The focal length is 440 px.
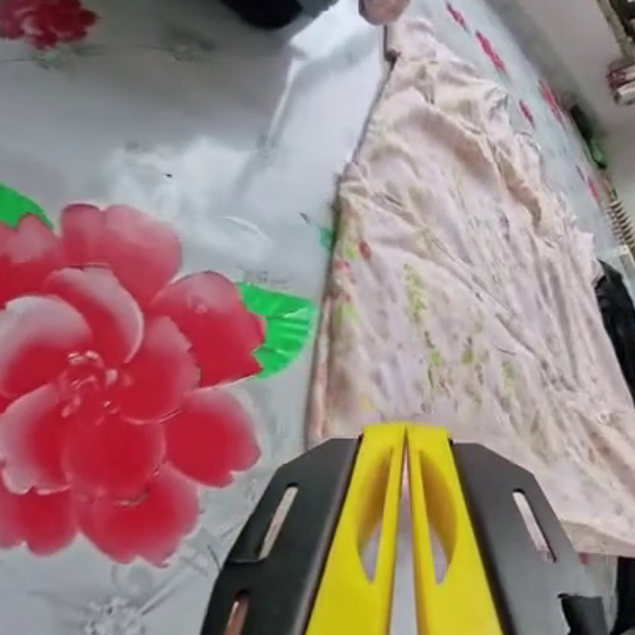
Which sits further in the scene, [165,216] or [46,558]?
[165,216]

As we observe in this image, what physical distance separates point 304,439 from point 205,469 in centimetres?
7.4

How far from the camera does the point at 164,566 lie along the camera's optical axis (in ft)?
0.671

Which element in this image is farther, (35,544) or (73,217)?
(73,217)

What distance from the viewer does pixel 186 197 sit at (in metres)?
0.301

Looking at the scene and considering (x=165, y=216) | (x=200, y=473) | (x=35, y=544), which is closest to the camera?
(x=35, y=544)

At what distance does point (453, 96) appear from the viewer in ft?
2.238

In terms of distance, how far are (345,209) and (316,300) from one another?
10.2cm

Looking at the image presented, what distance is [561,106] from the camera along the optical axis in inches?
61.78

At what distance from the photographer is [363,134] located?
0.472 m

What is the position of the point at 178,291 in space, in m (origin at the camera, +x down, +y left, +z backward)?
(-0.018, 0.085, -0.272)

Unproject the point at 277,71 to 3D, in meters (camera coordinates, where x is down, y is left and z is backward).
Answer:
(-0.240, 0.047, -0.412)

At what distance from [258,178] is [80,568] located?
28.8 cm

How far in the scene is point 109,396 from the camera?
0.224 meters

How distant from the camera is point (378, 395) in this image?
0.334 m

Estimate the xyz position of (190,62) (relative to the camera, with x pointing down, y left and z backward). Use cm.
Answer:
(-21.4, 11.1, -34.4)

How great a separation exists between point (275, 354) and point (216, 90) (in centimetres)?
22.7

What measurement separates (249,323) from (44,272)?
0.427 feet

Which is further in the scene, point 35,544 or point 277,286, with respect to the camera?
point 277,286

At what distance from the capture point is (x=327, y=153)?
0.419 metres

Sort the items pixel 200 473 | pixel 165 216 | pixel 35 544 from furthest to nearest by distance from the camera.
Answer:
pixel 165 216
pixel 200 473
pixel 35 544

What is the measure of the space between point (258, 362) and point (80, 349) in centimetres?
11.1

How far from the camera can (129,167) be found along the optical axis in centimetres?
28.0
